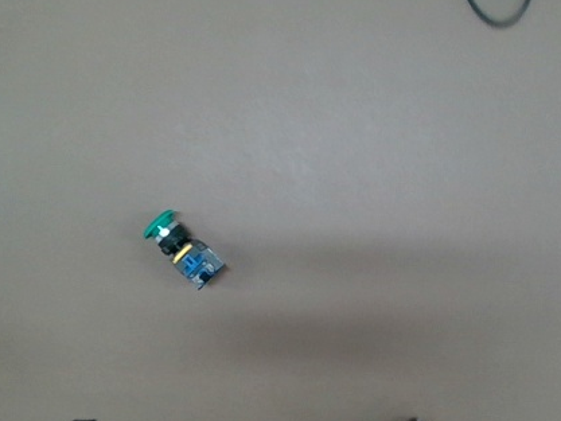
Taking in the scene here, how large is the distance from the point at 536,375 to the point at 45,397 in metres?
0.515

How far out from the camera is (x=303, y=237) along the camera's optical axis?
52.2 cm

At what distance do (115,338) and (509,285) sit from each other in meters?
0.407

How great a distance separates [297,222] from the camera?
521 mm

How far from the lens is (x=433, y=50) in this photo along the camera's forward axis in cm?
50.6

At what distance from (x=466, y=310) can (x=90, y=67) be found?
445 mm

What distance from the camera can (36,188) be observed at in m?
0.536

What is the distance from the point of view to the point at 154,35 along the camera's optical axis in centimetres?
52.2

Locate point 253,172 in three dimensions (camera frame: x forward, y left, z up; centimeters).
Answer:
(52.2, 2.7, 3.7)

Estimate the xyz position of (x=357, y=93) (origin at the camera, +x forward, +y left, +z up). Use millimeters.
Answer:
(512, -74, 113)

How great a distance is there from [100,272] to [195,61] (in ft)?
0.766

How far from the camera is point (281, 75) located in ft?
1.693

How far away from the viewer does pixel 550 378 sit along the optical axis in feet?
1.682

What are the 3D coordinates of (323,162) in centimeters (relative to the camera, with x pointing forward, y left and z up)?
(51.7, -4.2, 4.7)

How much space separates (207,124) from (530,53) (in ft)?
1.043

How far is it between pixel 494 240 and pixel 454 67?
172mm

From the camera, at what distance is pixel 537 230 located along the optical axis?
1.664ft

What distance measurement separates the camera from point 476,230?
51.1cm
